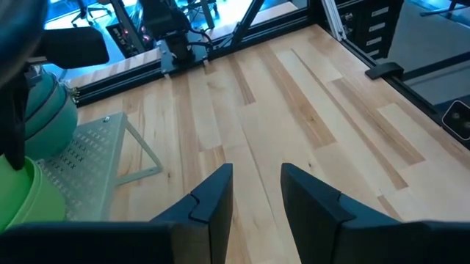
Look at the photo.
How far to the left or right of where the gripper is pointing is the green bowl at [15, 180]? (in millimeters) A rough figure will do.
left by 190mm

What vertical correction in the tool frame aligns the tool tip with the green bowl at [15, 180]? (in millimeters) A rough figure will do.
down by 45mm

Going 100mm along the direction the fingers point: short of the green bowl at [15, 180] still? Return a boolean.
false

